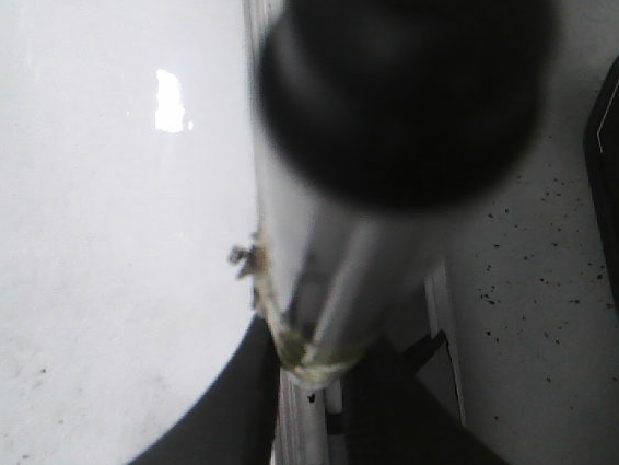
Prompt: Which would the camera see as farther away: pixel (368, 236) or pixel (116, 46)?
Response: pixel (116, 46)

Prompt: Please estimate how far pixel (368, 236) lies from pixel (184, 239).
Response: 16.2 centimetres

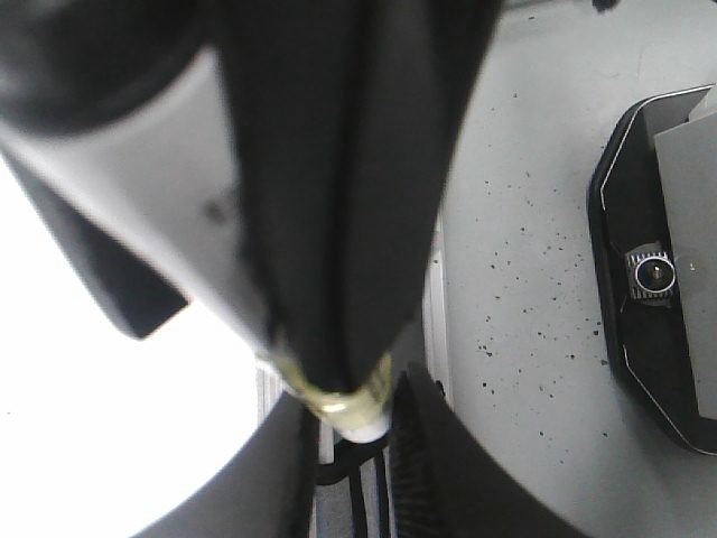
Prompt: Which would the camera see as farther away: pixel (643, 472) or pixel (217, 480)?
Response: pixel (643, 472)

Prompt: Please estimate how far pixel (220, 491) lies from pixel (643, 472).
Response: 103.1 centimetres

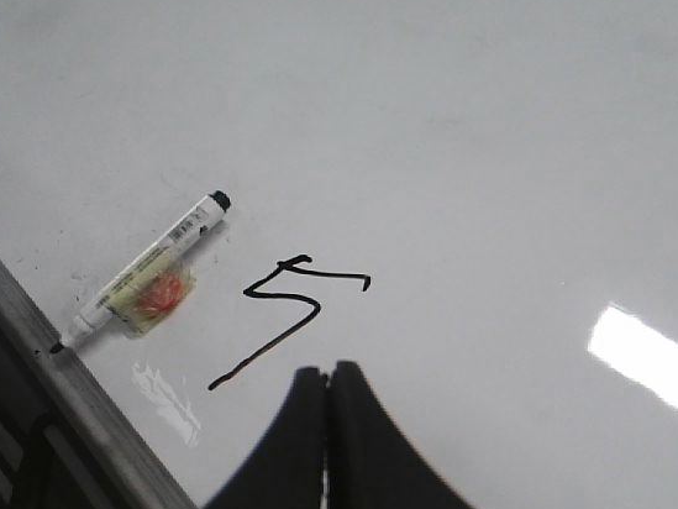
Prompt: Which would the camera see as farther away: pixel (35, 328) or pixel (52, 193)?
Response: pixel (52, 193)

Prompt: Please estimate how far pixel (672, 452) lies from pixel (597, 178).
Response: 14.7 centimetres

